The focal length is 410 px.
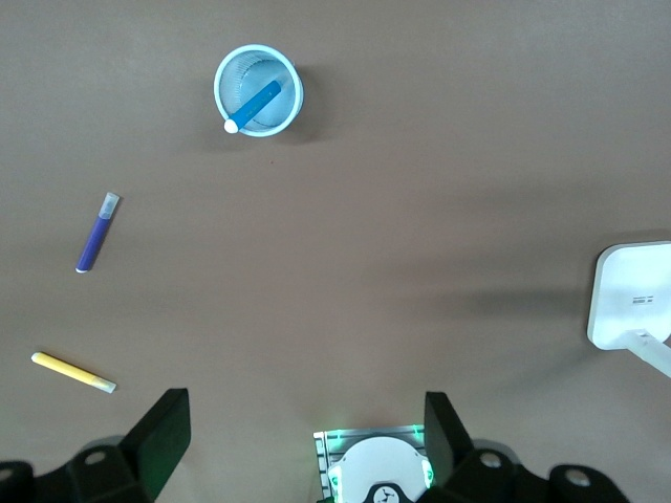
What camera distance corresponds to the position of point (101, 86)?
0.510m

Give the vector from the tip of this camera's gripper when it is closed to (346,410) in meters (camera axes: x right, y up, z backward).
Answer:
(0.025, -0.202, -0.511)

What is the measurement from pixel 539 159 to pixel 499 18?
0.598ft

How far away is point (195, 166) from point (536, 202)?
0.467 m

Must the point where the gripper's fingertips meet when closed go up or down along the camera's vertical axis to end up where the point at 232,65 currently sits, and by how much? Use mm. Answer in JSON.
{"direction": "up", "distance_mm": 259}

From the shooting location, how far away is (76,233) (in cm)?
57.6

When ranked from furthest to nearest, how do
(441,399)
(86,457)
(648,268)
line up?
(648,268) → (441,399) → (86,457)

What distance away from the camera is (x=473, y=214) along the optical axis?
1.844ft

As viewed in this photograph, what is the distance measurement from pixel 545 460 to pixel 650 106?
588 mm

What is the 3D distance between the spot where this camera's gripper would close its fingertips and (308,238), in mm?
420

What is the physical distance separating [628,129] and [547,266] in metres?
0.205

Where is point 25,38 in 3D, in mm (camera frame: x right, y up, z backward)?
(-382, 263, -493)

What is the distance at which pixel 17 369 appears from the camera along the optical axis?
654mm

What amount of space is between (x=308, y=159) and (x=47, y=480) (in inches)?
18.61

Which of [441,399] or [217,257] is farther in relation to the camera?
[217,257]

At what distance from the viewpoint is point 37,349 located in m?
0.642

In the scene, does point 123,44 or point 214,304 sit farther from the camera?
point 214,304

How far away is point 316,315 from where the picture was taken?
61.6cm

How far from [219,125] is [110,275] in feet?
0.918

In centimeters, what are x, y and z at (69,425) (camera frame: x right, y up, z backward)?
(-46.3, -29.8, -69.2)

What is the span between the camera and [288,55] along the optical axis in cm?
49.7

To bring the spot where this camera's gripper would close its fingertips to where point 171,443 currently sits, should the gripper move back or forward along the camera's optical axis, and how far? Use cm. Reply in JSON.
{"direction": "back", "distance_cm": 3.1}

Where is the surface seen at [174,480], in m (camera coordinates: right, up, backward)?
(-0.298, -0.414, -0.731)

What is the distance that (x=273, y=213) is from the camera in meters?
0.564

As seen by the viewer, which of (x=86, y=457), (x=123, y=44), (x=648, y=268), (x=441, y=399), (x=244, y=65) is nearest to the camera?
(x=86, y=457)

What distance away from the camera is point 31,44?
49.5 cm

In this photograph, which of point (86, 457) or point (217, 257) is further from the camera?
point (217, 257)
